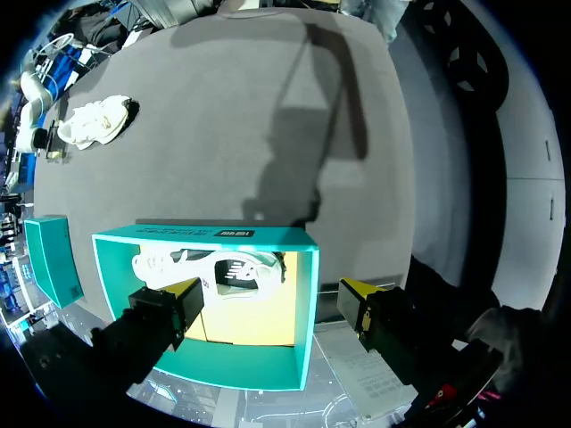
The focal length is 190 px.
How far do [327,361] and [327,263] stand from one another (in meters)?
0.192

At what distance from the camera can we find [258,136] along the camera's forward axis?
333mm

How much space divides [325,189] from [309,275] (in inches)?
6.79

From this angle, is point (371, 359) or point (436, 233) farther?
point (436, 233)

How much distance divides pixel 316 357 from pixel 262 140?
1.645 feet

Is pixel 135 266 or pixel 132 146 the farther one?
pixel 132 146

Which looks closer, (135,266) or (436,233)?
(135,266)

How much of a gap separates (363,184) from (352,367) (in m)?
0.328

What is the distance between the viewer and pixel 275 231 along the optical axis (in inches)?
11.77

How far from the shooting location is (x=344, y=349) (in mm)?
244

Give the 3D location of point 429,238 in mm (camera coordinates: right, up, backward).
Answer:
(381, -64, -365)

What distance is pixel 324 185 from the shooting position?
1.131 ft

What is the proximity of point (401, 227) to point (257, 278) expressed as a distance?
12.86 inches

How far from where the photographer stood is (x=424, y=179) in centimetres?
35.1

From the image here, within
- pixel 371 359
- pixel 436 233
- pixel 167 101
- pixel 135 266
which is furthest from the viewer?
pixel 436 233

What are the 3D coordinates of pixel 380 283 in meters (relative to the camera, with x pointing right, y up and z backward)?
(0.233, -0.163, -0.370)

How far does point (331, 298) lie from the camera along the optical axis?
364 mm

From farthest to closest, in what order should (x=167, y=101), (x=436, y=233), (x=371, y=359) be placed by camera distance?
(x=436, y=233)
(x=167, y=101)
(x=371, y=359)

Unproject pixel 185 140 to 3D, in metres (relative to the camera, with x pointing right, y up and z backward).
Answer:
(-0.191, 0.148, -0.329)

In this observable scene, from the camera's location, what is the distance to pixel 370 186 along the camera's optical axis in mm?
348

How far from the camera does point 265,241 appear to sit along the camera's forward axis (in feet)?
0.762

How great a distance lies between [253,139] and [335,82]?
0.224 metres

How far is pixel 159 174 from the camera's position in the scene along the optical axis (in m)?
0.333
